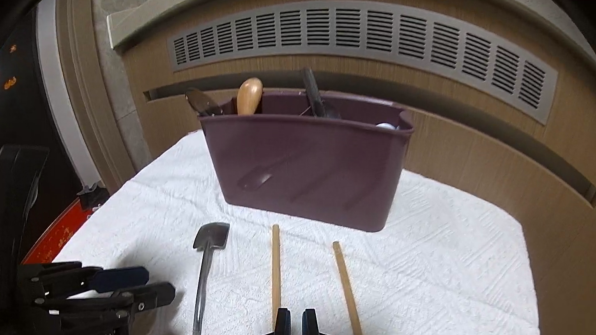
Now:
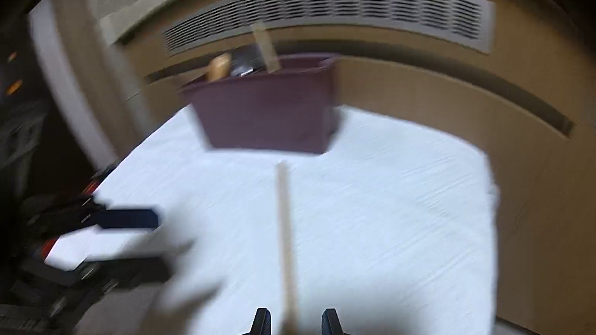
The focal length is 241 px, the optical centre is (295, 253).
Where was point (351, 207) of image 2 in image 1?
[426, 309]
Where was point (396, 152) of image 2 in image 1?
[454, 230]
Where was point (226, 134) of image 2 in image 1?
[251, 186]
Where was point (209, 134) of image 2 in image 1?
[228, 181]
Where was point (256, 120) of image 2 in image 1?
[303, 178]
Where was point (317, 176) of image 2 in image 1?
[381, 264]
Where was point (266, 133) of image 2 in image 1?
[313, 195]
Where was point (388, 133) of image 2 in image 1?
[439, 203]
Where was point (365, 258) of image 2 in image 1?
out of view
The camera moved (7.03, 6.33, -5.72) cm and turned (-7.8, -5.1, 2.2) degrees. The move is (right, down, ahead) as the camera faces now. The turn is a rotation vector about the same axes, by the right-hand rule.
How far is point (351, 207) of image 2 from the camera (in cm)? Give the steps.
Same point in image 1: (426, 309)
Lens distortion: too large to triangulate
Depth ≈ 22.4 cm
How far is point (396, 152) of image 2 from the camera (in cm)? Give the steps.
Same point in image 1: (454, 230)
Lens distortion: too large to triangulate
Depth ≈ 26.2 cm
